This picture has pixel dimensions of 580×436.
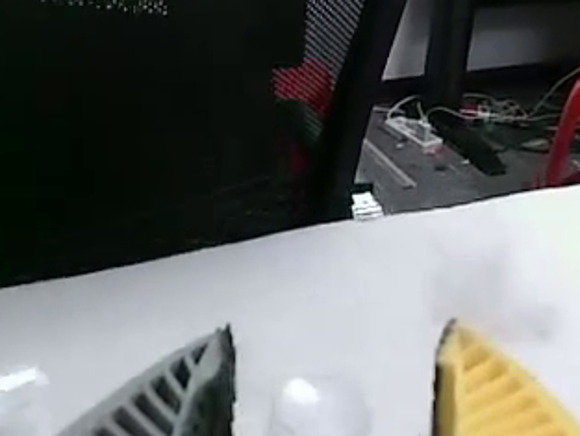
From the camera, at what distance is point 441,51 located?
7.952 feet

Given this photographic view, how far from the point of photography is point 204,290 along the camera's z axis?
427 millimetres

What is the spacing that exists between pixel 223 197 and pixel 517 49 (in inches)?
82.06

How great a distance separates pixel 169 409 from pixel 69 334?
302 mm

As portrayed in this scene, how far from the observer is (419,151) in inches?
86.66

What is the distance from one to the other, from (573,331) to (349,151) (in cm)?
28.6

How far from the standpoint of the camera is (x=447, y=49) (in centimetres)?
240.2

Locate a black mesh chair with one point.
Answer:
[45,58]

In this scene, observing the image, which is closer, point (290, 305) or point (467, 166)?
point (290, 305)

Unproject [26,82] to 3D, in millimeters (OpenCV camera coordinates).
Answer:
(-159, -82, 506)

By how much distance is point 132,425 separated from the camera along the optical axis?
0.334ft

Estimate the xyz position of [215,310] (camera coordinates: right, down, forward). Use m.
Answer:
(-0.036, 0.045, 0.412)

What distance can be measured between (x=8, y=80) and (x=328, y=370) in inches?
10.66

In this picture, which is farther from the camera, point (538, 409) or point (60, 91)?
point (60, 91)

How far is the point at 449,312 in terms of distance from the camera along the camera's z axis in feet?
1.354

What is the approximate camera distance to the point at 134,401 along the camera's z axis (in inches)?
4.15

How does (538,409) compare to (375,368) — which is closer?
(538,409)

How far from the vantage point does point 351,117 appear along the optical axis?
63.2cm
